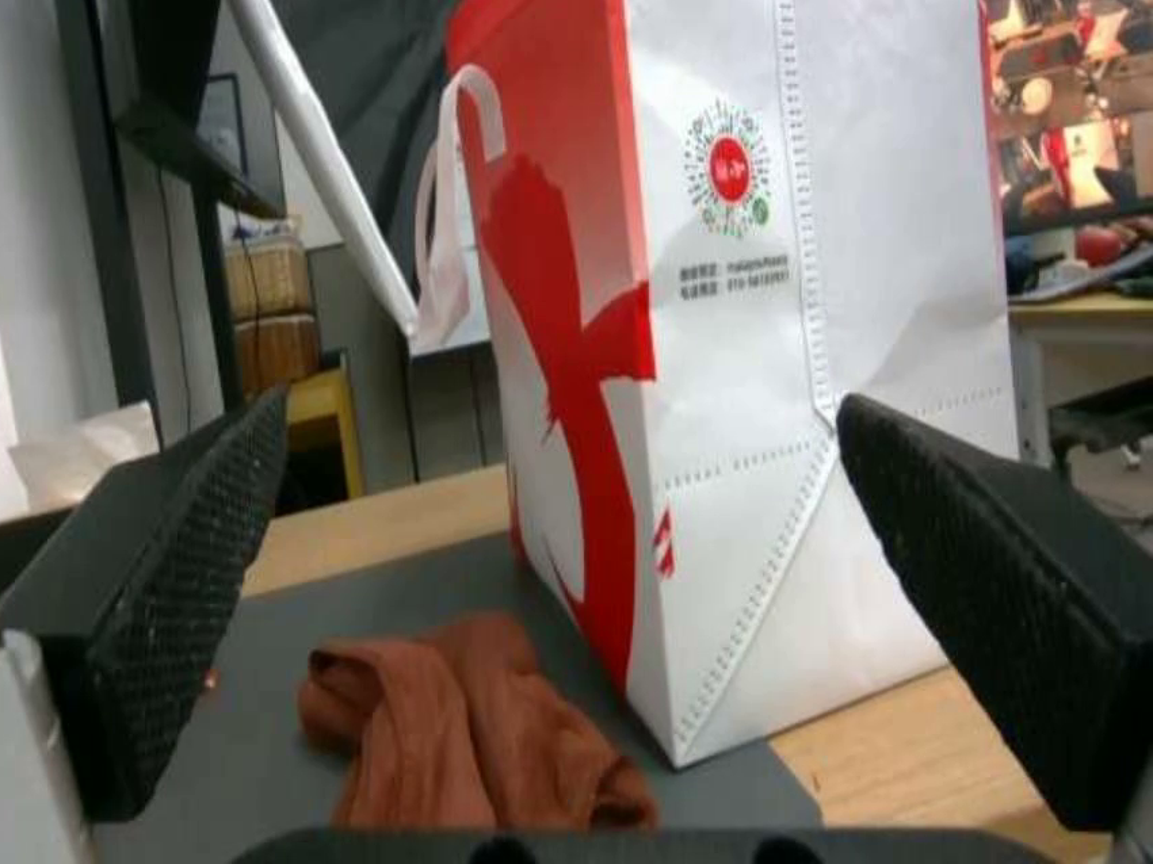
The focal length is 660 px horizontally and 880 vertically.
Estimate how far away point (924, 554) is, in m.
0.10
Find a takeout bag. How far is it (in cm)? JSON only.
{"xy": [717, 110], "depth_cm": 27.6}
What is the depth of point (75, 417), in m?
0.93
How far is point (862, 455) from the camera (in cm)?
11.6
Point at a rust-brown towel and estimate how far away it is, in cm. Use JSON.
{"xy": [459, 737], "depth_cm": 29.2}
